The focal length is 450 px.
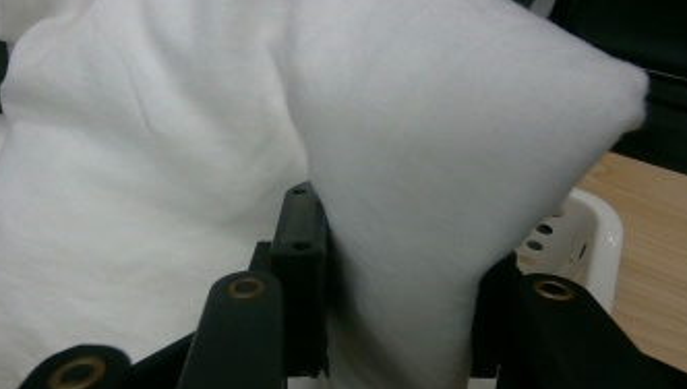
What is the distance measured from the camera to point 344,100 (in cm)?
8.1

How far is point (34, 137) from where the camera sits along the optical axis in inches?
4.97

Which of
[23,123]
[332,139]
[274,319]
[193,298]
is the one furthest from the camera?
[23,123]

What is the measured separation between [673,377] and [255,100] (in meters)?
0.088

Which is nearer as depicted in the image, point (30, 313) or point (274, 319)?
point (274, 319)

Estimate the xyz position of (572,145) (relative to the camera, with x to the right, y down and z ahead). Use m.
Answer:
(0.031, -0.007, 0.062)

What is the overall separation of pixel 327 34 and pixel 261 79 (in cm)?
2.1

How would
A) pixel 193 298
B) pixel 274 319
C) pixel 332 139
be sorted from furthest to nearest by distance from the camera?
pixel 193 298 → pixel 332 139 → pixel 274 319

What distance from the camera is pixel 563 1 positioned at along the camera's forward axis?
804 mm

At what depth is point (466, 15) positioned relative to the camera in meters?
0.072

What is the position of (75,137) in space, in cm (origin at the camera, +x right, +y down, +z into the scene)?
(-7.6, -1.6, 12.4)

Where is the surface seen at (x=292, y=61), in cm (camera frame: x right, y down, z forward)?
(-1.0, -2.7, 9.1)

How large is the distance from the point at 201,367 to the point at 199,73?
2.96 inches

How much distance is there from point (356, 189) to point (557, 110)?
3.5cm

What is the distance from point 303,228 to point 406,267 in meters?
0.019

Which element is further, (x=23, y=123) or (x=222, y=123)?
(x=23, y=123)

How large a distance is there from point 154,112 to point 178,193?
22 mm

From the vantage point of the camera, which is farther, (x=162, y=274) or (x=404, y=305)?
(x=162, y=274)

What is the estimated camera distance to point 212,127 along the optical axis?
0.107m

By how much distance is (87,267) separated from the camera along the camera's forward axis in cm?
10.8

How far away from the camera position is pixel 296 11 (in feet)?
0.302

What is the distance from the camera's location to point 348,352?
0.288 ft

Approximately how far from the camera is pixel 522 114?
6.3cm
